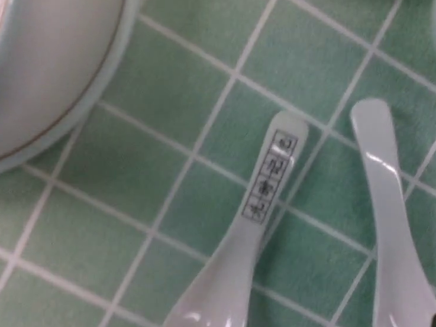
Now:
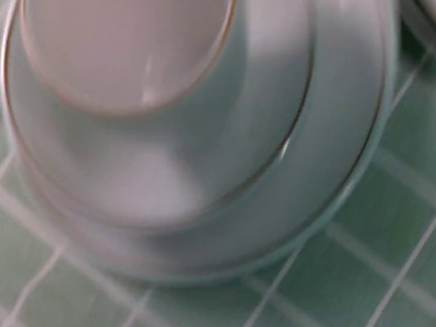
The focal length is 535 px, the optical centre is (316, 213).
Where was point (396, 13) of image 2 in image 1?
out of view
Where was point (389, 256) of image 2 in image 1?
[178, 134]
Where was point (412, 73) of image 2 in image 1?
out of view
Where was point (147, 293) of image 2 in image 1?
out of view
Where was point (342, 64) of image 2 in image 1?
out of view
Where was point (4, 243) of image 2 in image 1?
out of view
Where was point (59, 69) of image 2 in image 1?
out of view
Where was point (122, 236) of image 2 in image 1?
out of view
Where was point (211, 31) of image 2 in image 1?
out of view
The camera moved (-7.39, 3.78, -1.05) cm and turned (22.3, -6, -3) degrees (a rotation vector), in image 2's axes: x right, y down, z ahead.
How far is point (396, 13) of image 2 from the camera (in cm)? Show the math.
Match in image 1: out of view, so can't triangulate
Depth by eye ≈ 25.9 cm
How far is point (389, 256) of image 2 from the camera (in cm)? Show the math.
Match in image 1: (178, 134)
Lens distortion: small
With the camera's turn undone = (178, 134) rotated by (-22.3, 6, 3) degrees = (234, 339)
Disparity in x = 234 - 389 = -155 px
Pixels from centre = 234 - 316 = -82 px
Depth = (focal length * move right - pixels from centre * move ahead) / disparity = (535 * (-7.39) - (-82) * (-1.05)) / (-155) = (-3953.65 - 86.1) / (-155) = -4039.75 / (-155) = 26.1 cm
